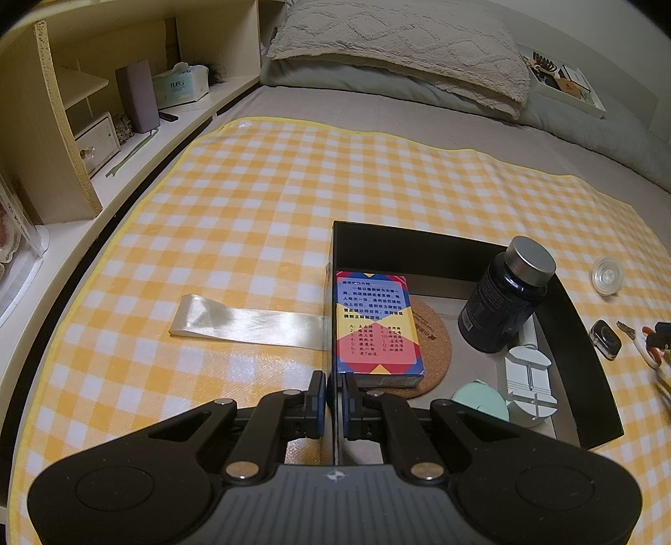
How far back from the lens is the cork coaster @ (434,348)? 9.1 inches
How much depth separates the colourful card box @ (375,324) from the pillow @ (398,46)? 14.1 inches
Depth reading at the black open box @ (419,237)? 8.9 inches
Give me the depth of the silver cap @ (531,261). 7.2 inches
Tell me how far into the scene the yellow checked cloth @ (251,210) sits, measured from the camera. 12.7 inches
